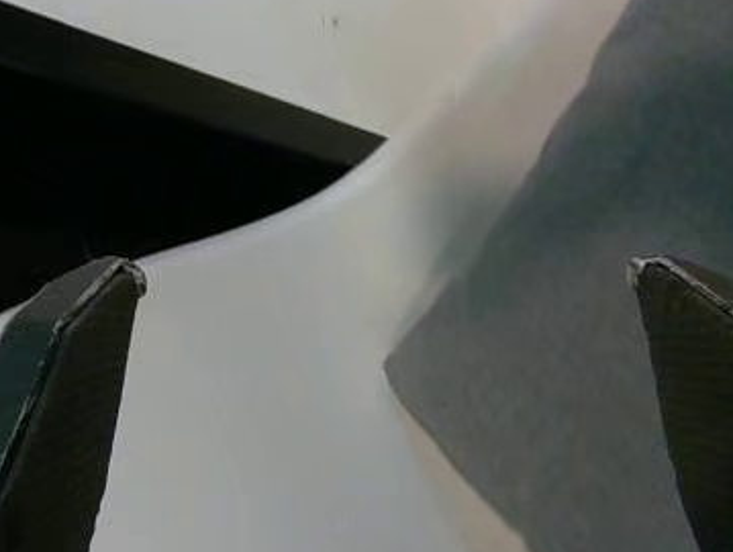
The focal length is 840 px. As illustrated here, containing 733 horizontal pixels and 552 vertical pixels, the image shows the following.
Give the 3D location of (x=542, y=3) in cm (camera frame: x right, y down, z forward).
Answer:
(10.7, -16.7, 50.2)

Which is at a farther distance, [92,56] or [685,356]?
[92,56]

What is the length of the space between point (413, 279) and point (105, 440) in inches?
16.36

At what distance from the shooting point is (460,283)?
1.488ft

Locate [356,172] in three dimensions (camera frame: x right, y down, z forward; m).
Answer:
(-0.007, -0.067, 0.535)

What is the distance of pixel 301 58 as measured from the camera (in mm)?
601

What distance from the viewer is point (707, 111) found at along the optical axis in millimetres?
355

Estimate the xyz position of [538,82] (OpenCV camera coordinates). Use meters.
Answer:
(0.099, -0.112, 0.481)

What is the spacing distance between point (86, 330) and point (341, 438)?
15.41 inches

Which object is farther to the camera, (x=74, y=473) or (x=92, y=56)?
(x=92, y=56)

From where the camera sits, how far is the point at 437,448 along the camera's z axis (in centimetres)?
46.5

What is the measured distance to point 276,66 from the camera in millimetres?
576

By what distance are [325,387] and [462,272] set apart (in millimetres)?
102

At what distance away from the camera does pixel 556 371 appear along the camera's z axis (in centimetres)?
40.7

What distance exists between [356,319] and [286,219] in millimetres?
77

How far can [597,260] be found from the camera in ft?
1.289

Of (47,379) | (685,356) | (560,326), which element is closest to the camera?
(47,379)

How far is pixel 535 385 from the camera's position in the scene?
415mm

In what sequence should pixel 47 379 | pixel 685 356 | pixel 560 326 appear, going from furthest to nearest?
1. pixel 560 326
2. pixel 685 356
3. pixel 47 379

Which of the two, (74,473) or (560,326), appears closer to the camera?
(74,473)

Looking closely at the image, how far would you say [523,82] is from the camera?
48.7cm

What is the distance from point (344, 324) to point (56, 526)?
41.9cm

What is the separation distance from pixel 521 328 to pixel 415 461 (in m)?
0.109
